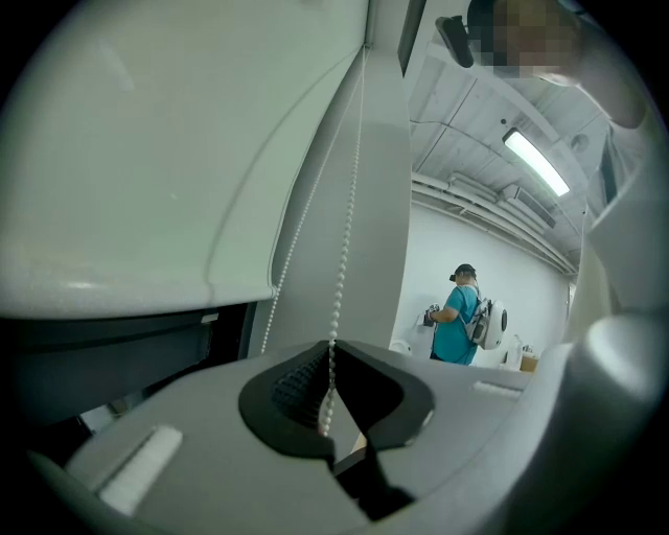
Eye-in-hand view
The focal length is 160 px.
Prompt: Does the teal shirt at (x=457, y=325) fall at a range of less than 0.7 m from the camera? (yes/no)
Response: no

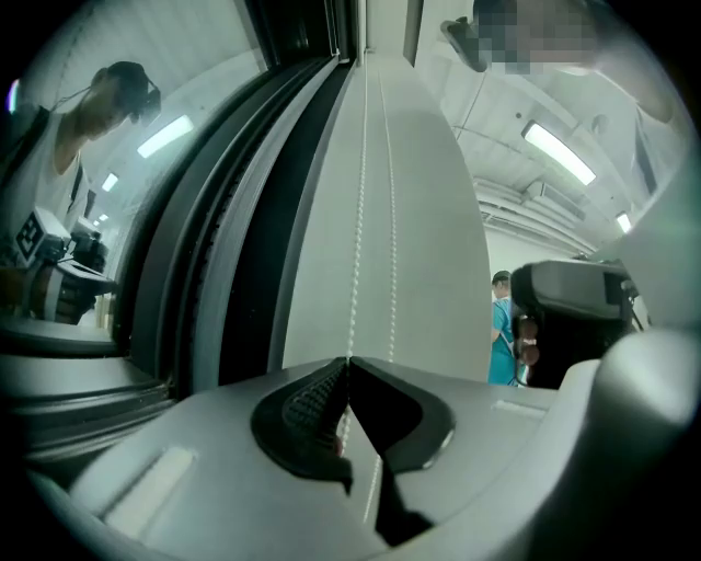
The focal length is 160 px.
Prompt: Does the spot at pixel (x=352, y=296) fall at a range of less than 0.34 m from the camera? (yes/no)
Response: yes

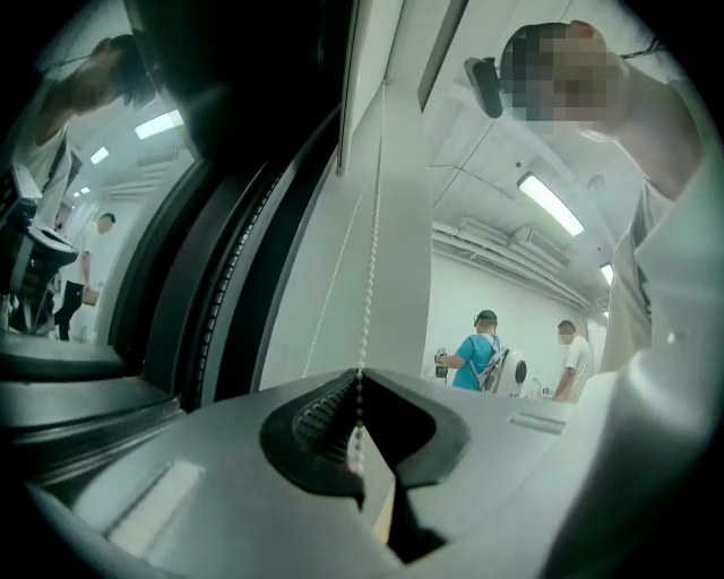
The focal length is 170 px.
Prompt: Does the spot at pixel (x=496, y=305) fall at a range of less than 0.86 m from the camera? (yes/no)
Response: no

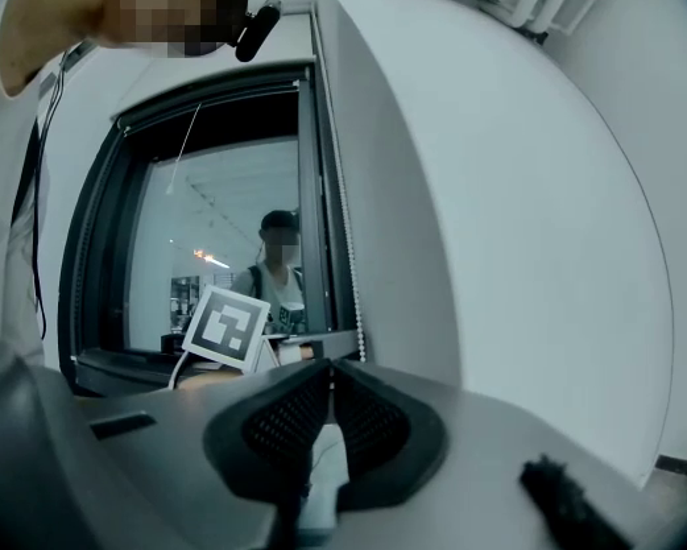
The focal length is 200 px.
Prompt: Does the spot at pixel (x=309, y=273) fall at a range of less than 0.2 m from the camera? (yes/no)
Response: no

